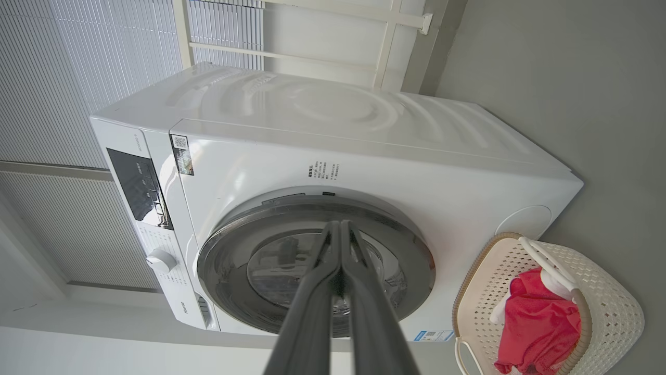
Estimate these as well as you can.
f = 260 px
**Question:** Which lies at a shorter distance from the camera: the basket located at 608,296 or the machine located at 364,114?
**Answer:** the basket

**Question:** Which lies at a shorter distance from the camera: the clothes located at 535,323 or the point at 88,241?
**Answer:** the clothes located at 535,323

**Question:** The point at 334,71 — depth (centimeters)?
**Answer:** roughly 115.2 cm

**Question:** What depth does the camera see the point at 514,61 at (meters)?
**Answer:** roughly 0.640 m

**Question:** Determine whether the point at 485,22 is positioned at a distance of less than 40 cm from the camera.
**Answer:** no

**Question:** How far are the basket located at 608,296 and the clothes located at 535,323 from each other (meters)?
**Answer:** roughly 0.132 m

